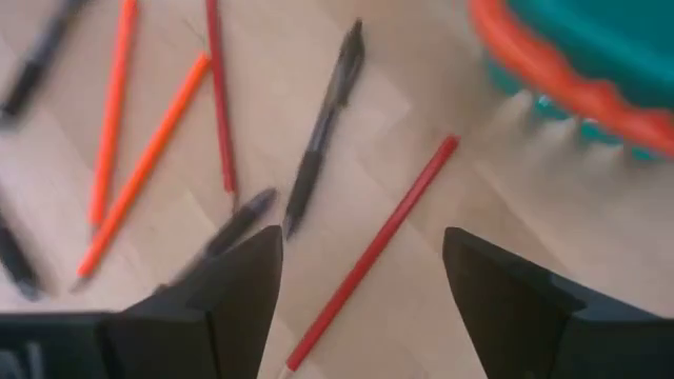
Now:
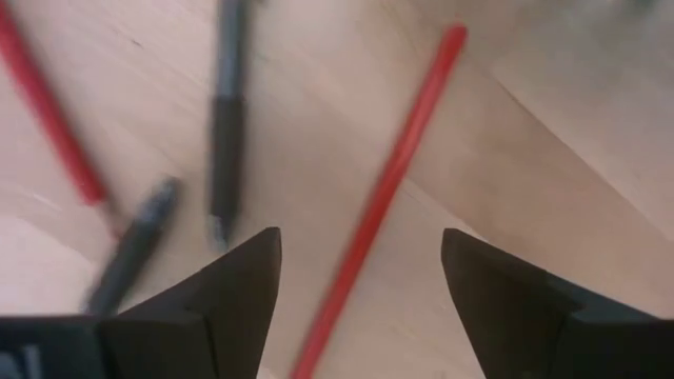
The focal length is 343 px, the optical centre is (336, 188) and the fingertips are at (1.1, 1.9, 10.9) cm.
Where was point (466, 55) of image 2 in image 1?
[456, 155]
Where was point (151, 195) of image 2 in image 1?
[258, 195]
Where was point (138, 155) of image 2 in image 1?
[259, 172]
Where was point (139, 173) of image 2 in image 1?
[257, 183]
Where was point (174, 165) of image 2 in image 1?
[276, 183]
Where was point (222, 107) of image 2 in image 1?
[310, 156]
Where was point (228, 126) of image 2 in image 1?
[310, 167]
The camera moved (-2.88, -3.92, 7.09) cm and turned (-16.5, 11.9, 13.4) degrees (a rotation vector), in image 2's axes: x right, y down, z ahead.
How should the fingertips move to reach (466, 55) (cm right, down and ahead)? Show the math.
Match in image 1: (456, 155)
Lens distortion: small
With the camera's turn undone = (456, 155) rotated by (16.5, -11.9, -13.4) degrees = (364, 34)
Parallax in x = 364 - 466 = -102 px
Pixels from centre = 364 - 336 = 28 px
Depth = (focal length * move right - pixels from centre * move ahead) / parallax = (343 * (-2.88) - 28 * 7.09) / (-102) = (-987.84 - 198.52) / (-102) = -1186.36 / (-102) = 11.6 cm
Right of the camera = (x - centre x) * depth / focal length = (466 - 336) * 11.6 / 343 = 4.4 cm
Down from the camera = (y - centre y) * depth / focal length = (55 - 188) * 11.6 / 343 = -4.5 cm
From the fingertips = (right, down, depth) - fingertips = (4.4, -4.5, 11.6) - (1.1, 1.9, 10.9) = (3.3, -6.4, 0.7) cm
Between the fingers? no
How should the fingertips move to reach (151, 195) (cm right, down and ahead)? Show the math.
Match in image 1: (258, 195)
Lens distortion: small
With the camera's turn undone = (258, 195) rotated by (16.5, -11.9, -13.4) degrees = (167, 121)
Parallax in y = 121 - 195 = -74 px
Pixels from centre = 121 - 188 = -67 px
Depth = (focal length * move down - pixels from centre * move ahead) / parallax = (343 * (-3.92) - (-67) * 7.09) / (-74) = (-1344.56 - (-475.03)) / (-74) = -869.53 / (-74) = 11.8 cm
Right of the camera = (x - centre x) * depth / focal length = (151 - 336) * 11.8 / 343 = -6.4 cm
Down from the camera = (y - centre y) * depth / focal length = (195 - 188) * 11.8 / 343 = 0.2 cm
From the fingertips = (right, down, depth) - fingertips = (-6.4, 0.2, 11.8) - (1.1, 1.9, 10.9) = (-7.5, -1.7, 0.9) cm
Between the fingers? no
